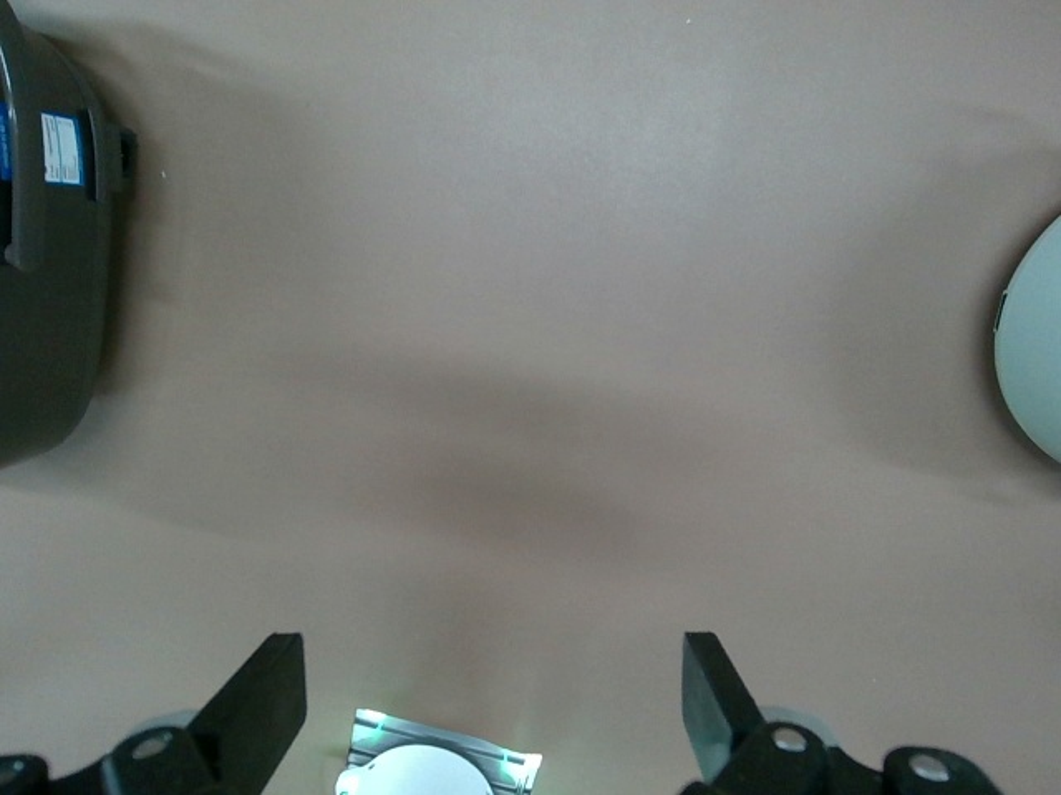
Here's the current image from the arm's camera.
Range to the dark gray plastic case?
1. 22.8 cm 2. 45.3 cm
2. 45.3 cm
